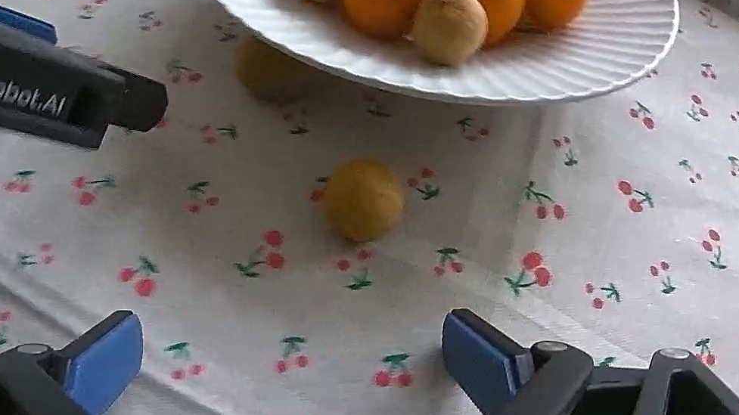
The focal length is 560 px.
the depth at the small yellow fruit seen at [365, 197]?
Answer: 168mm
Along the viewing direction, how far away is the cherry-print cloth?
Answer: 187mm
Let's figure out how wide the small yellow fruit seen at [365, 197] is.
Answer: 25mm
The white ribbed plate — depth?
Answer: 191mm
